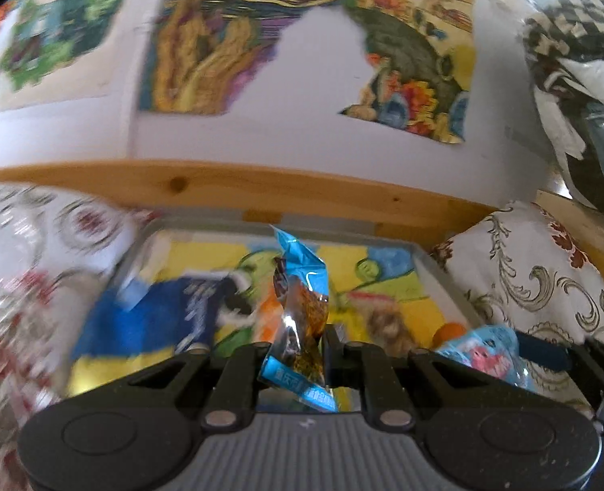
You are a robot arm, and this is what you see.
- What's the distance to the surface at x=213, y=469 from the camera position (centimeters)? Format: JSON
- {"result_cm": 4.1}
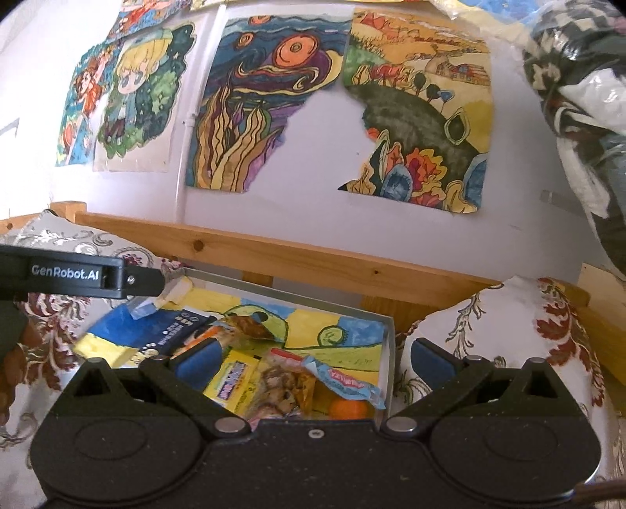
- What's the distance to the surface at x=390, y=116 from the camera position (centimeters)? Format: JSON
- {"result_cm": 41.4}
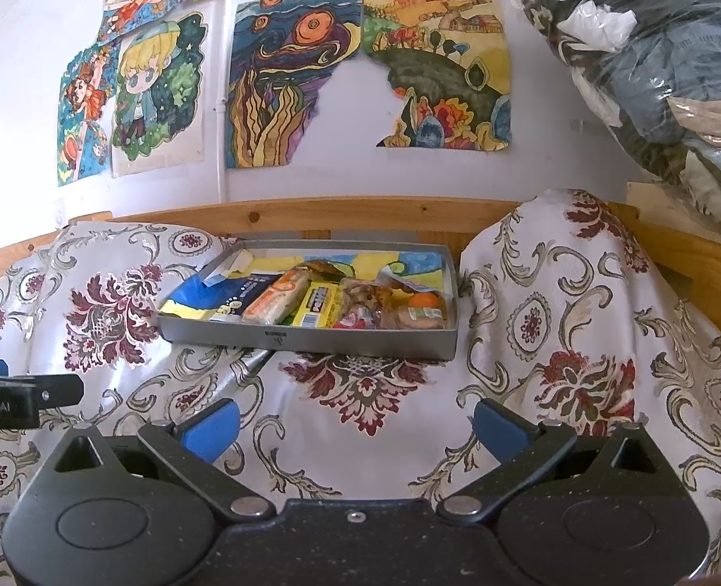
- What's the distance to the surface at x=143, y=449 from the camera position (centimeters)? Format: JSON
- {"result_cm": 7.1}
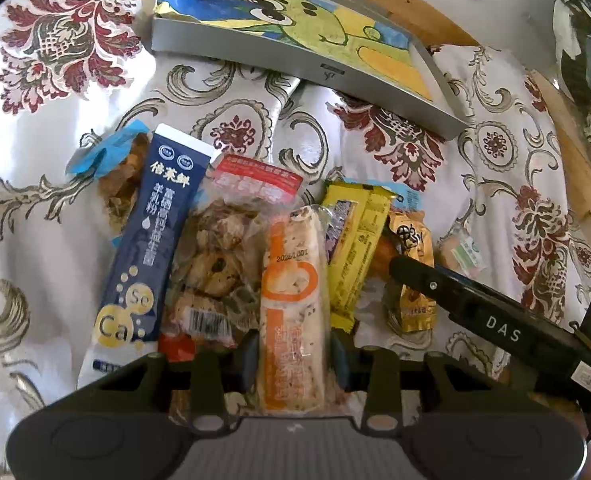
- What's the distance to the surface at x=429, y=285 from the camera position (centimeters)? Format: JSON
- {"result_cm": 15.9}
